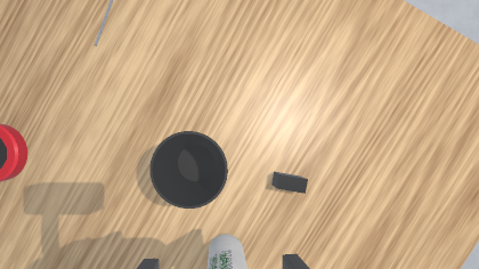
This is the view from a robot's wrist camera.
Find the left/right offset of the cup at (188, 170) relative to the tips of the gripper.
Answer: left by 4.5 centimetres
What's the sideways correction so the jaws line up with the block at (290, 182)?
Answer: right by 10.1 centimetres
For alignment with the hex key at (107, 11), how should the TCP move sideways and vertically in the tool frame?
Answer: left by 16.6 centimetres, up by 28.3 centimetres
